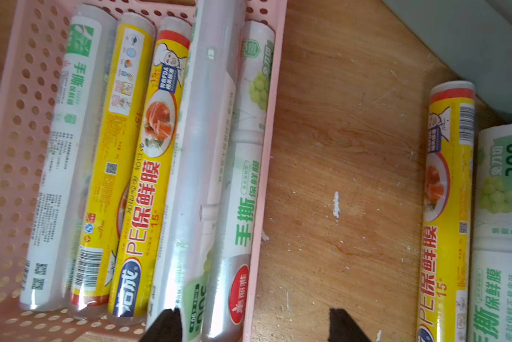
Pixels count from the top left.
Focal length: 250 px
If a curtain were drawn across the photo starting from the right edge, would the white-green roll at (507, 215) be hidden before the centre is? yes
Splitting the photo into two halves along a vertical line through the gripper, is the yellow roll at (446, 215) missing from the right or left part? left
